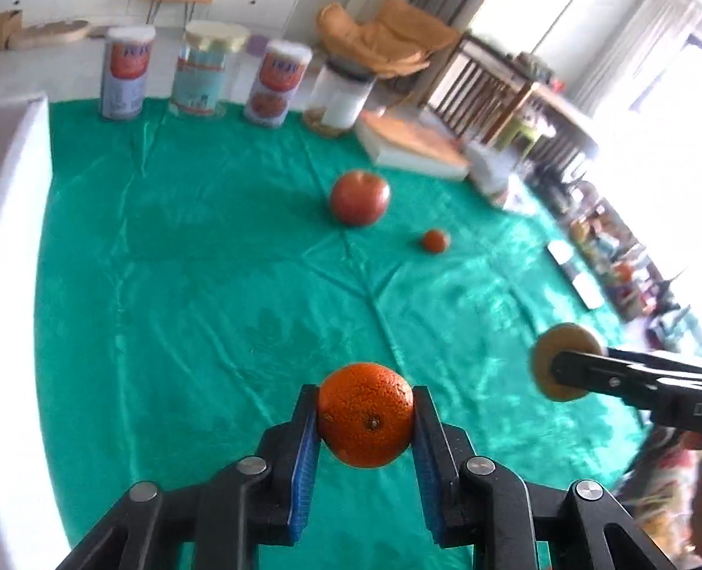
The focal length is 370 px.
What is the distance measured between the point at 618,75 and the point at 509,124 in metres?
1.728

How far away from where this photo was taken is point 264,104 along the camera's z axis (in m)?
0.463

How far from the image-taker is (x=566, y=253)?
69.3 centimetres

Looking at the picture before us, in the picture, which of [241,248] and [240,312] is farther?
[241,248]

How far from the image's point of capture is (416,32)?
6.498 ft

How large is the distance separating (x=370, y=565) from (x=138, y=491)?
0.731 feet

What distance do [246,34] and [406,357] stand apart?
17.98 inches

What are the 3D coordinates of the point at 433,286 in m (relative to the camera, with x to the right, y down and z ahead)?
(0.097, 0.002, 0.427)

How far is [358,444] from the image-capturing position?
104mm

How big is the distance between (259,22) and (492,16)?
168.1cm

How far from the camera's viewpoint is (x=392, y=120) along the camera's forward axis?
632mm

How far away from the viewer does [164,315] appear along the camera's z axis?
10.48 inches

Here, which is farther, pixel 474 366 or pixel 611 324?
pixel 611 324

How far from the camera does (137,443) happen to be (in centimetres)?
19.9

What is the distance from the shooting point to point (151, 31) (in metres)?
0.323

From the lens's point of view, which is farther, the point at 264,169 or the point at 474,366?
the point at 264,169

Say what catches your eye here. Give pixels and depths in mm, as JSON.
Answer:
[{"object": "green table", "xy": [202, 289], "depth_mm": 296}]

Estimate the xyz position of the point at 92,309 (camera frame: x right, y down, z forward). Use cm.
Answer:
(-20.6, 1.7, 23.8)
